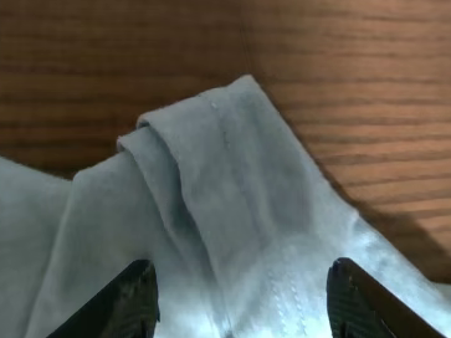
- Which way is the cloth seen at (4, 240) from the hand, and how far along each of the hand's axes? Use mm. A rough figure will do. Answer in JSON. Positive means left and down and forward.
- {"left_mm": 55, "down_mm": -10, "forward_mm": 2}
